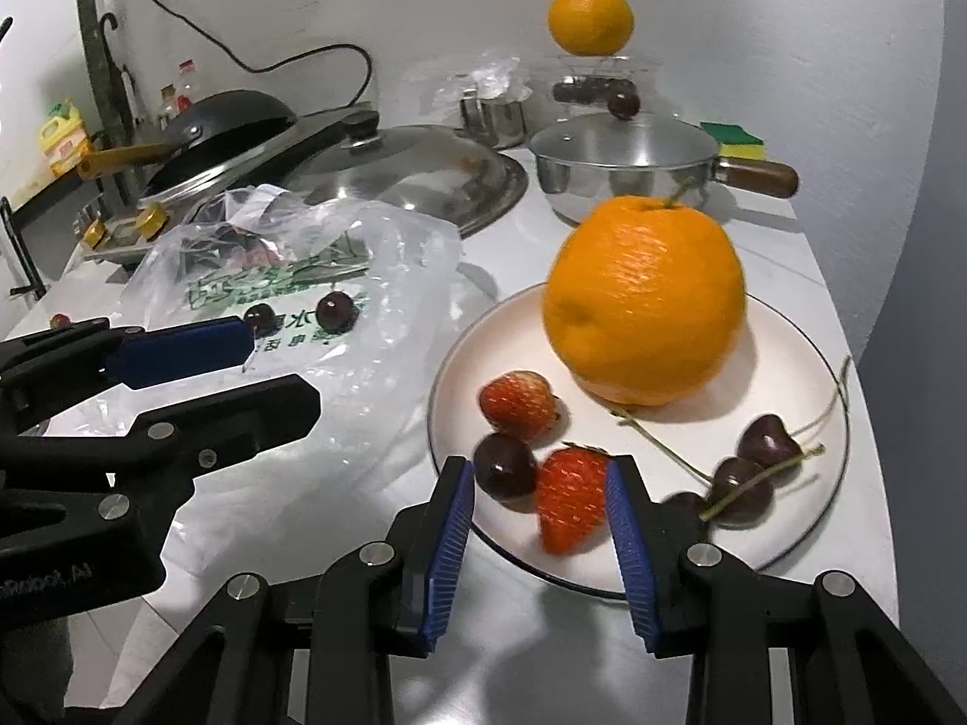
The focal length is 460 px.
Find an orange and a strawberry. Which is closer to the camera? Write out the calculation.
Orange: at (646, 296), depth ≈ 16.4 cm
Strawberry: at (518, 402), depth ≈ 18.7 cm
Depths: 16.4 < 18.7
Answer: orange
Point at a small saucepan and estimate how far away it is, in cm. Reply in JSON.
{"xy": [572, 175], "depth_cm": 33.4}
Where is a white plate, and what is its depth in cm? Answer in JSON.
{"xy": [777, 369], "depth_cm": 21.3}
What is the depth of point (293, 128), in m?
0.505
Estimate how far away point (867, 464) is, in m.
0.180
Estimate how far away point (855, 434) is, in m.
0.194
